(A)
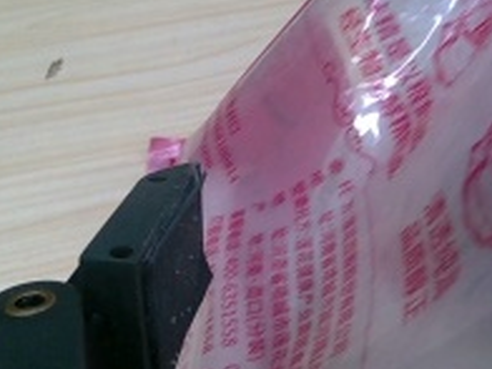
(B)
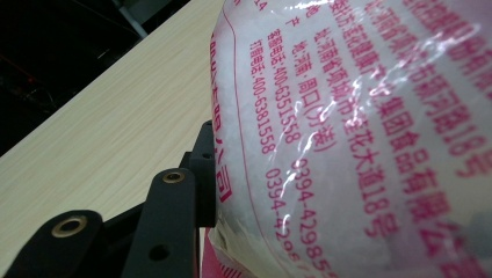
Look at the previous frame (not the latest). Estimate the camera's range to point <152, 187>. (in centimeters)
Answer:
Approximately 10.0 cm.
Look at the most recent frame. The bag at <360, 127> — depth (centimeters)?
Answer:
Approximately 4.5 cm.
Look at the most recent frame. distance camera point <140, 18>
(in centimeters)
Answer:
143.7 cm.
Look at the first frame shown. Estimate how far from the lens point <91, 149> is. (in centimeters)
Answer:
The depth is 23.1 cm.
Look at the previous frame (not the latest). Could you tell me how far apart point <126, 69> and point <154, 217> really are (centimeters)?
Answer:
I get 19.4 cm.
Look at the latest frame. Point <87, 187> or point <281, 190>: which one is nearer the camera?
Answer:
Point <281, 190> sits closer.
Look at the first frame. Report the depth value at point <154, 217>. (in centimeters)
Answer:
Maybe 8.7 cm.
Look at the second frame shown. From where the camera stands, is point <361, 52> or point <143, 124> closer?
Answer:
Going with point <361, 52>.
